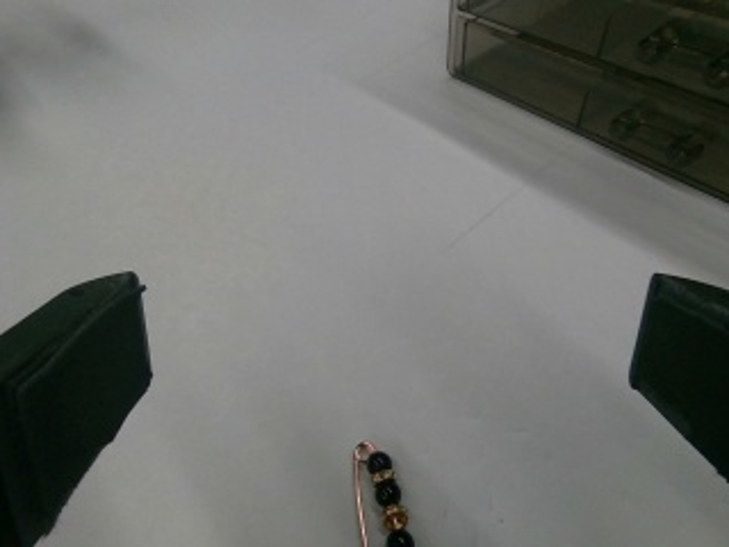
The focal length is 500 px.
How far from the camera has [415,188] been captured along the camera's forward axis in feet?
0.744

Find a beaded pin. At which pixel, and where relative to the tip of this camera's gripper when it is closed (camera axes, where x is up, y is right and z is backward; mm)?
(383,493), offset (-56, 1, -29)

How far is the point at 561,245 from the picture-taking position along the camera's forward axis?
199 millimetres

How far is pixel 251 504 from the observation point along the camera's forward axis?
5.78 inches

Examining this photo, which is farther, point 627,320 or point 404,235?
point 404,235

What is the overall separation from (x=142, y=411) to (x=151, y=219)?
3.81 inches

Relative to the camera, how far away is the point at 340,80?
291 mm

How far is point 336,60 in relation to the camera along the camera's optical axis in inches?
11.99

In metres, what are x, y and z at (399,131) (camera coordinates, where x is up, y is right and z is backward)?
(0.073, 0.018, -0.254)

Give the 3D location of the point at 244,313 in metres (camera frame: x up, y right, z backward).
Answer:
(-0.015, -0.046, -0.191)

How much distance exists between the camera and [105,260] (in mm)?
214

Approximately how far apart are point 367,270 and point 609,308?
90 mm

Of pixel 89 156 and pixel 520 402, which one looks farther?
pixel 89 156

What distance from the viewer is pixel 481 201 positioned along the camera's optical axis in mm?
218

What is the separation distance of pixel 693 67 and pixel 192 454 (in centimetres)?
22.3

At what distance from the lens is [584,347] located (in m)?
0.170

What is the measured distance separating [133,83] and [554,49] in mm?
248

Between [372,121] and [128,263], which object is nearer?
[128,263]
